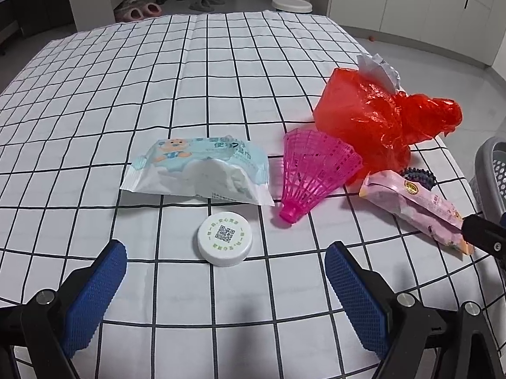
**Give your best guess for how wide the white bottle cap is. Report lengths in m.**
0.037

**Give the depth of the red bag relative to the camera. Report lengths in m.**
0.179

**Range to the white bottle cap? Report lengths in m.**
0.180

